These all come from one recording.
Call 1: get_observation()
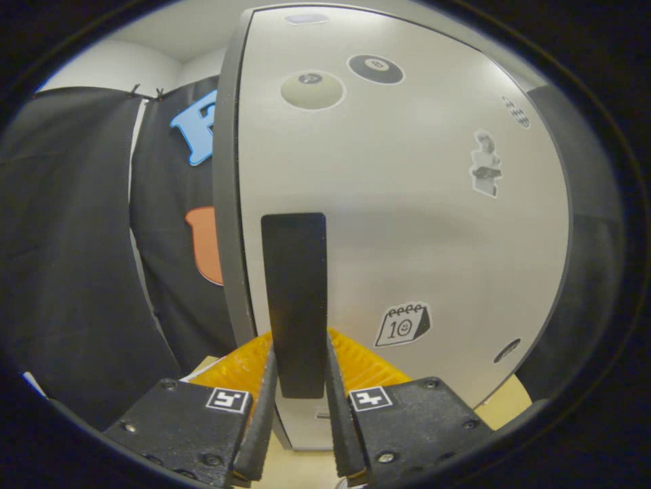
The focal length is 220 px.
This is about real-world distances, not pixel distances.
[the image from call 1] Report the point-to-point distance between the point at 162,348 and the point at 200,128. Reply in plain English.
Roughly 1.052 meters.
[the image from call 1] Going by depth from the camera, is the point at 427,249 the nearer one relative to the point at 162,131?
yep
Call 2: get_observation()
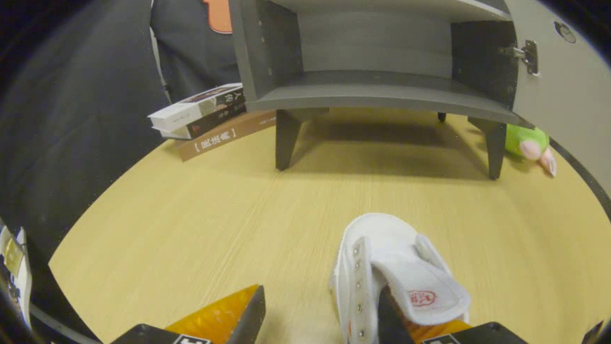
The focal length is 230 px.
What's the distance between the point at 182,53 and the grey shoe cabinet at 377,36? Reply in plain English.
The distance is about 0.712 meters.
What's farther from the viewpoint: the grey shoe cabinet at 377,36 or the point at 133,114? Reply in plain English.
The point at 133,114 is deeper.
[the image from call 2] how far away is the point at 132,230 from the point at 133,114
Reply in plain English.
Approximately 0.696 meters.
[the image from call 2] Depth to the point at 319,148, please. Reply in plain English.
0.416 meters.
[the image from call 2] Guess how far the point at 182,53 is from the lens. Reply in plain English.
I'd estimate 0.665 meters.
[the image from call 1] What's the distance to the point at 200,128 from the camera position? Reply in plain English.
The depth is 0.603 meters.
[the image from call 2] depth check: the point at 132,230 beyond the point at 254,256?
yep
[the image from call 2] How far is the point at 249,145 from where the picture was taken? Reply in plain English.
The point at 249,145 sits about 0.459 meters away.
